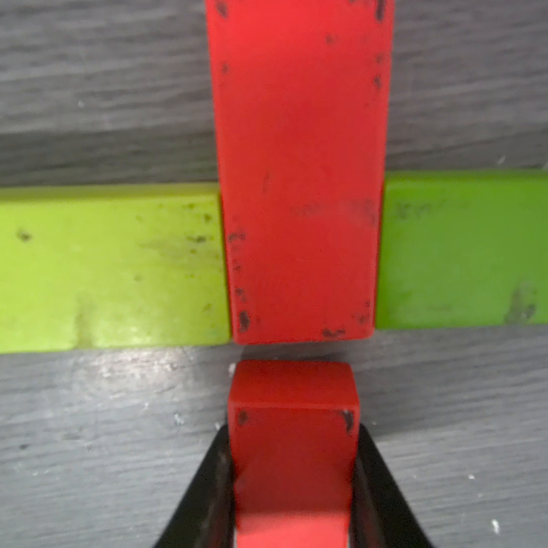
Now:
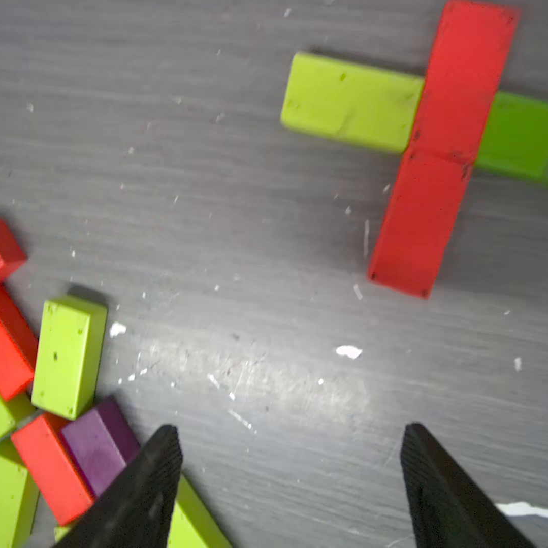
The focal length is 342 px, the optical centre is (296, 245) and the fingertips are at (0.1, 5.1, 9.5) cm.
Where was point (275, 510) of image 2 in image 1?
out of view
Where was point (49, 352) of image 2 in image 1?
out of view
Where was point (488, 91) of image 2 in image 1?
[368, 191]
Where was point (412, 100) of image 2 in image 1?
[208, 247]
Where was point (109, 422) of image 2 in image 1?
out of view
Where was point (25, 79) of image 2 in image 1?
out of view
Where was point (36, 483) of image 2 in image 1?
out of view
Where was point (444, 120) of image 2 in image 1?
[291, 282]
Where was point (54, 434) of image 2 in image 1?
out of view
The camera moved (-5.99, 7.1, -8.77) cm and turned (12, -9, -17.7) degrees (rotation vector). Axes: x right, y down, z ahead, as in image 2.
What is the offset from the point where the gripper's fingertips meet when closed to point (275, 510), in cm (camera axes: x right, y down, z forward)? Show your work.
Match in image 1: out of view, so can't triangulate
Depth by eye ≈ 19.6 cm
Right of the camera ≈ -1.2 cm
Down from the camera ≈ 14.2 cm
From the fingertips = (right, down, depth) - fingertips = (-1.2, 14.2, 19.6) - (0.1, 5.1, 9.5) = (-1.3, 9.1, 10.1) cm
Would the fingertips close on that exact spot? no
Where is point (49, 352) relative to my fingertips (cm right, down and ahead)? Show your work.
Match in image 1: out of view, so can't triangulate
Depth by eye ≈ 19.7 cm
Right of the camera ≈ -14.3 cm
Down from the camera ≈ 5.7 cm
From the fingertips = (right, down, depth) - fingertips = (-14.3, 5.7, 19.7) - (0.1, 5.1, 9.5) = (-14.4, 0.6, 10.2) cm
Would the fingertips close on that exact spot? no
